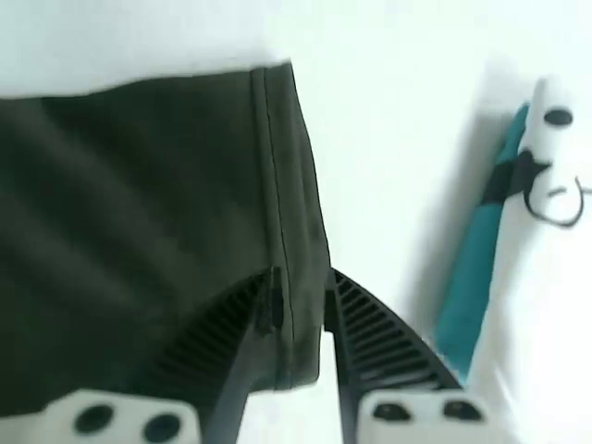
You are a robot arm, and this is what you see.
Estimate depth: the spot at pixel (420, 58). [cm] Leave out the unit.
21.0

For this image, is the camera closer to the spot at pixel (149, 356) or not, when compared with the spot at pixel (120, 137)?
Yep.

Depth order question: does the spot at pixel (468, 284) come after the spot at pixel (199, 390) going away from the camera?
Yep.

